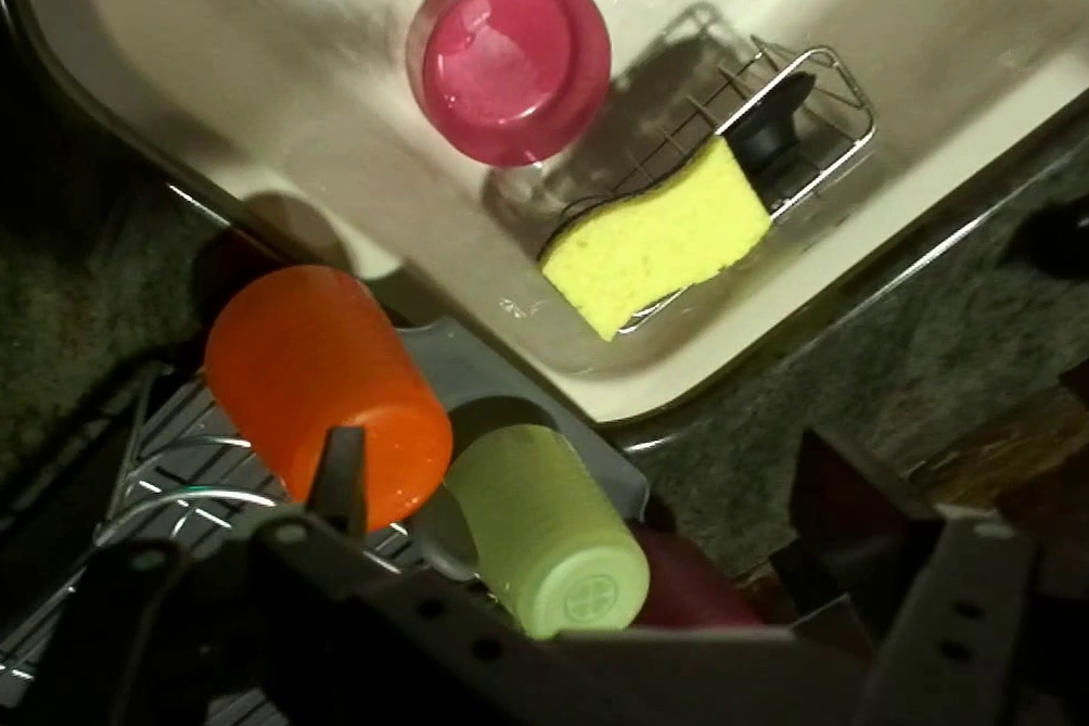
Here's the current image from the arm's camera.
If the orange cup should be pushed away from the sponge, do the fingers go on its left or right side in the camera image?
Answer: Right.
To drag a cursor across this photo from the sponge to the orange cup, which way would you move the mouse, left or right?
Answer: Left.
Pulled directly away from the camera, would the orange cup lead the way ahead of the sponge?
Answer: No.
Dragging both straight at the camera, does the sponge reach it before the orange cup?
Answer: No.
